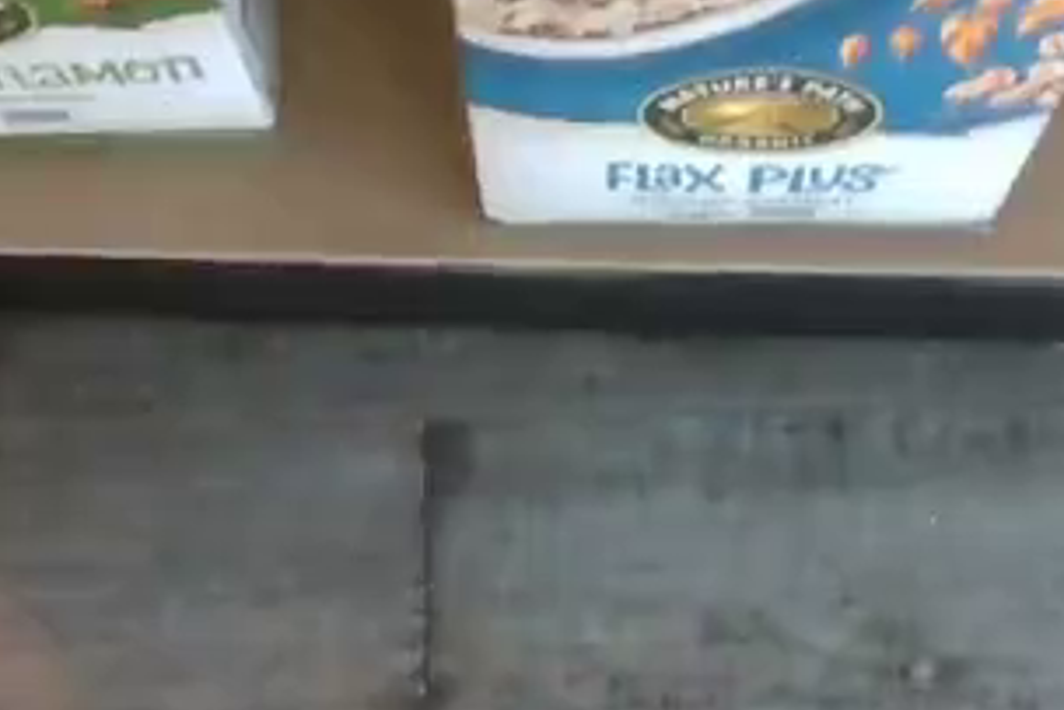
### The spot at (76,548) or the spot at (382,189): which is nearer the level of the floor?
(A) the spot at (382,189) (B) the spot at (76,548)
(B) the spot at (76,548)

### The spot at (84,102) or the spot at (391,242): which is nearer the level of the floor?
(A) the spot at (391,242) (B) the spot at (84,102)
(A) the spot at (391,242)

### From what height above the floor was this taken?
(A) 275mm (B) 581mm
(B) 581mm

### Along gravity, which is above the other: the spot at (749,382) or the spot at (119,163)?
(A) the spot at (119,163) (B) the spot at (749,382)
(A) the spot at (119,163)

